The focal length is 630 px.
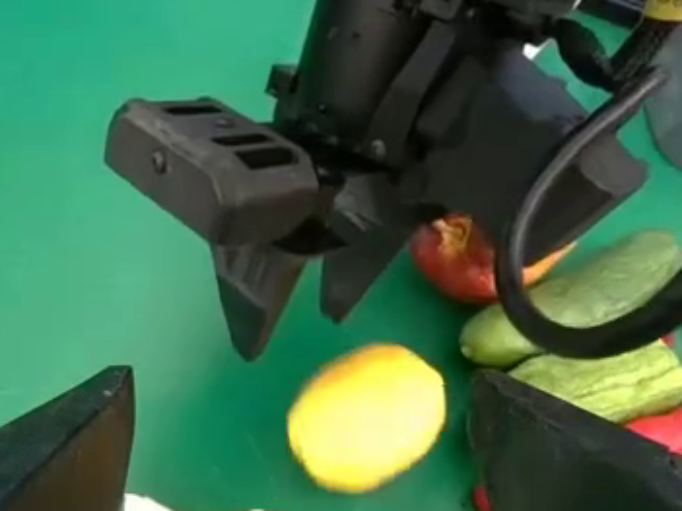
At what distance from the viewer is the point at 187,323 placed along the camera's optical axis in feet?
0.94

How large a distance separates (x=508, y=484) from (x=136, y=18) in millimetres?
413

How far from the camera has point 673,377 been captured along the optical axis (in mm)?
306

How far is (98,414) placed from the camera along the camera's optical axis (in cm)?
8.4

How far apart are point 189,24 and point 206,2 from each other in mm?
32

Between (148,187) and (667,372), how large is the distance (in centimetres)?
25.5

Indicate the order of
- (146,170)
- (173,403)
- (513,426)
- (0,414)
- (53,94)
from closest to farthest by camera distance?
1. (513,426)
2. (146,170)
3. (0,414)
4. (173,403)
5. (53,94)

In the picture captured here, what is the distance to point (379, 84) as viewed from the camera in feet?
0.64

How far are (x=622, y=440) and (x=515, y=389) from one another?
0.02 metres

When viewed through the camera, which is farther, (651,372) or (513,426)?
(651,372)

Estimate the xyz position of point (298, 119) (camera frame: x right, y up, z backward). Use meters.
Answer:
(-0.014, 0.043, -0.203)

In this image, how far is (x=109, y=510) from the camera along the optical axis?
0.09 metres

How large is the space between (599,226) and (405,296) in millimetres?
164

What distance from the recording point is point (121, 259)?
29.6 centimetres

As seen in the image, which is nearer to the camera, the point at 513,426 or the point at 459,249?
the point at 513,426

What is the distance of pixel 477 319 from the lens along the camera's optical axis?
31.2 centimetres

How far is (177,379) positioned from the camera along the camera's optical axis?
0.876 feet

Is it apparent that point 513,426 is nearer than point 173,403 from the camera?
Yes

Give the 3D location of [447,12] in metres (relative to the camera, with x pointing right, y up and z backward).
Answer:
(0.028, 0.066, -0.181)

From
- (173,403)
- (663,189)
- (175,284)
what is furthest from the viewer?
(663,189)

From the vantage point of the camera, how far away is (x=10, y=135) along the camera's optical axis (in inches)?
12.69

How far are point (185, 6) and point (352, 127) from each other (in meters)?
0.30

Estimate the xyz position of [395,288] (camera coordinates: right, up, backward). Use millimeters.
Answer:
(27, -18, -342)
